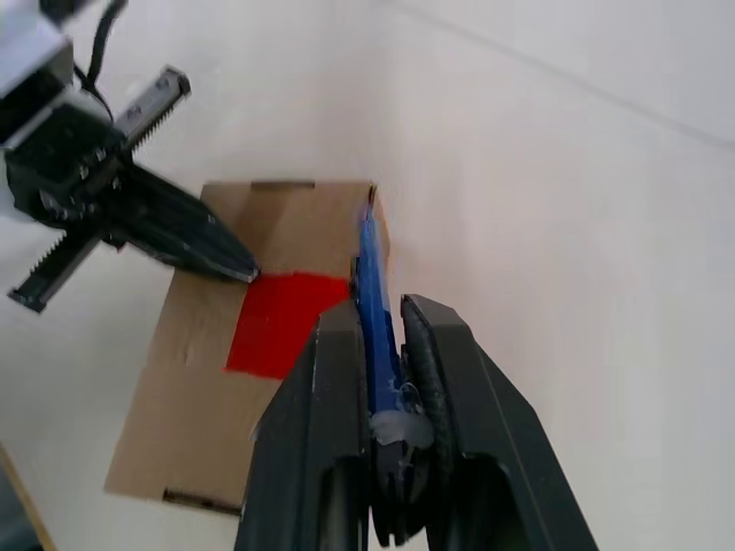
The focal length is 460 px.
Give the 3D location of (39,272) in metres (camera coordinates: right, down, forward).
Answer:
(-0.131, 0.000, 0.185)

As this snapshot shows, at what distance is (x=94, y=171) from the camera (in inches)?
6.30

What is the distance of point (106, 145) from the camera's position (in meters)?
0.161

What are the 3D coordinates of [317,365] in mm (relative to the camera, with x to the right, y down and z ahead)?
(-6, 14, 70)

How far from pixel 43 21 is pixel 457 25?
0.277 meters

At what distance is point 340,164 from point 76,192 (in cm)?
16.9

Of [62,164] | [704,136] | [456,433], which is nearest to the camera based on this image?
[456,433]

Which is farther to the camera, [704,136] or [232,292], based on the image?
[704,136]

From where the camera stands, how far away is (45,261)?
0.187m

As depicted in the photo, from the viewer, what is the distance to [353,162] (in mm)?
295

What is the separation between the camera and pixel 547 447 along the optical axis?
0.198 ft

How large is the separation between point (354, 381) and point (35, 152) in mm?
151

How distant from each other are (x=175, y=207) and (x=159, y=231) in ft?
0.037

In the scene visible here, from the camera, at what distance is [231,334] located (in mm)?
174

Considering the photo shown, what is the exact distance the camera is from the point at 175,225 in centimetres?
17.3

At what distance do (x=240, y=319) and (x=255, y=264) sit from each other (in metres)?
0.022

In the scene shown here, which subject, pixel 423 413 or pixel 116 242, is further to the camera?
pixel 116 242

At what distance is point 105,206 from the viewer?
172 mm

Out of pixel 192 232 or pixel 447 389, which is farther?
pixel 192 232

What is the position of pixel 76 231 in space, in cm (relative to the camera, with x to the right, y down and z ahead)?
(-11.5, -1.7, 18.5)

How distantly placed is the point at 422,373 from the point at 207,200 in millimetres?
164

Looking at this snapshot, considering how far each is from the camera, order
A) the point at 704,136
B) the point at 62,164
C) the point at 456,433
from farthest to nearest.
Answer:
the point at 704,136
the point at 62,164
the point at 456,433

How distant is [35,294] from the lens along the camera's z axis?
0.183 metres
